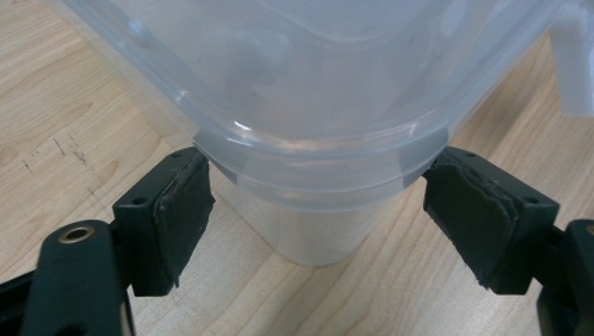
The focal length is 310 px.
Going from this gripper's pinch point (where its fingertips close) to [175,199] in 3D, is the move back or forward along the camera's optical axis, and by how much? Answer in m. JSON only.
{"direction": "back", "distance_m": 0.033}

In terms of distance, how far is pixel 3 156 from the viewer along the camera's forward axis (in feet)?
0.630

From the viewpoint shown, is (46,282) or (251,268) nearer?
(46,282)

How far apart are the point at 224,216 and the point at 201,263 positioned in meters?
0.027

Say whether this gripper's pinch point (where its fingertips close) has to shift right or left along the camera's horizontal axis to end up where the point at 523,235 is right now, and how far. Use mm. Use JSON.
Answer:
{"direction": "right", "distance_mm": 42}

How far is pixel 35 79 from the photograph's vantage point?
0.741ft

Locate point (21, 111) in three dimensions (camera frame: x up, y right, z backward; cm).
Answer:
(4.0, -19.2, -21.1)

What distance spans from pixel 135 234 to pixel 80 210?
13.2 centimetres

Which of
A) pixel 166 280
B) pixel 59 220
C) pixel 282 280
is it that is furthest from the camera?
pixel 59 220

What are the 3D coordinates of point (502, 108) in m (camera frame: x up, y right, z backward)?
(0.039, 0.133, -0.196)

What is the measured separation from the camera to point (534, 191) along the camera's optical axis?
2.92 inches

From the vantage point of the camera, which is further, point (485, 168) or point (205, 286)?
point (205, 286)

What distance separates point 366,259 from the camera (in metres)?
0.152

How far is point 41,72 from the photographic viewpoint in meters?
0.230

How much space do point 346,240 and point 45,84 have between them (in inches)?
9.56

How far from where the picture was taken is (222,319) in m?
0.141

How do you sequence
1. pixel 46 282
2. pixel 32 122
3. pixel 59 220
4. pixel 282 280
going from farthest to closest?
pixel 32 122
pixel 59 220
pixel 282 280
pixel 46 282

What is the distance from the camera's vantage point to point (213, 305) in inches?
5.67

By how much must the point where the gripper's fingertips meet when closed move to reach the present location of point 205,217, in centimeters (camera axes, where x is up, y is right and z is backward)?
(-1.4, -4.0, 1.1)

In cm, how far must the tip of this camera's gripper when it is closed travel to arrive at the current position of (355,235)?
5.9

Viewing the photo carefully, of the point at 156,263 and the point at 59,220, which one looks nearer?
the point at 156,263

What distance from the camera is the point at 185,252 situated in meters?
0.086

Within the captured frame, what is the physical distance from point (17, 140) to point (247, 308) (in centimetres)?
18.9

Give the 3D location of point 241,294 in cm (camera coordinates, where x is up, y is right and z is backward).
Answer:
(-6.1, -2.7, -14.6)

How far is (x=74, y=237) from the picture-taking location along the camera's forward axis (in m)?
0.068

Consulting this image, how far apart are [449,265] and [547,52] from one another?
0.184m
